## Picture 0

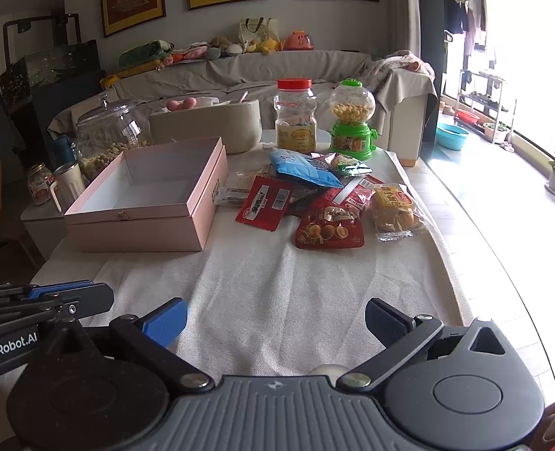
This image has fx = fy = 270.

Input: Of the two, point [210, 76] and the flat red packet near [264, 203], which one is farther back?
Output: Point [210, 76] is further away.
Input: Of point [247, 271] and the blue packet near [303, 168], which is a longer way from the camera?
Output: the blue packet near [303, 168]
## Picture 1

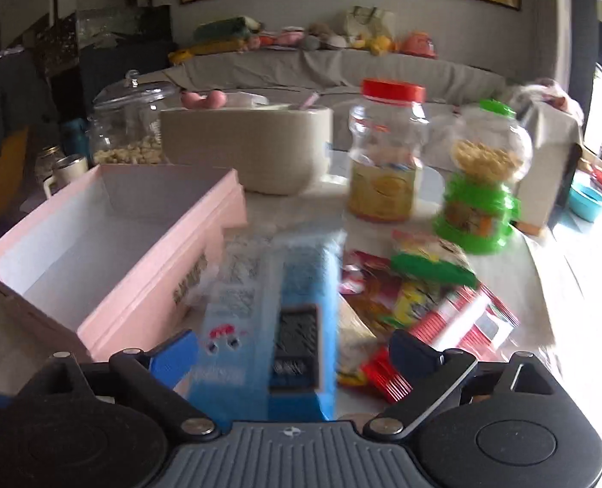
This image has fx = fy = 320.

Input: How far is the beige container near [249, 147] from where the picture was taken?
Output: Maybe 350 mm.
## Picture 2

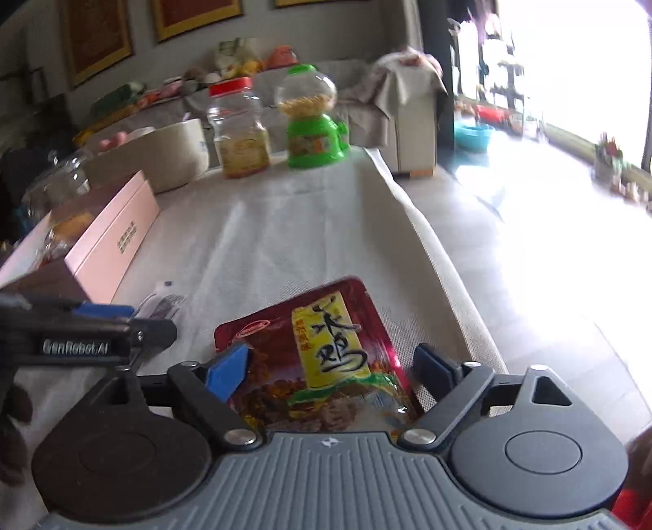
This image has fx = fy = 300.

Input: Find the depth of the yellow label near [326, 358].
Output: Depth: 115 mm.
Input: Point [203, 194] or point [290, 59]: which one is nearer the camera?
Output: point [203, 194]
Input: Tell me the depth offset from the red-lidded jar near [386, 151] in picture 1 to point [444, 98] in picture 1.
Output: Just about 1307 mm.
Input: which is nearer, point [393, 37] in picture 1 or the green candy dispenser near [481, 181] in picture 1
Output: Pretty sure it's the green candy dispenser near [481, 181] in picture 1.
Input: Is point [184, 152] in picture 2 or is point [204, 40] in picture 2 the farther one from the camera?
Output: Point [204, 40] in picture 2 is the farther one.
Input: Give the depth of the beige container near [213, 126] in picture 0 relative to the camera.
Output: About 497 mm from the camera.
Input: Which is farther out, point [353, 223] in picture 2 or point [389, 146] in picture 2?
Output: Point [389, 146] in picture 2 is deeper.
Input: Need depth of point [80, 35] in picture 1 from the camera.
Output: I'd estimate 1338 mm.
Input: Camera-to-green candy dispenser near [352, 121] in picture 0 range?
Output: I'd estimate 462 mm.
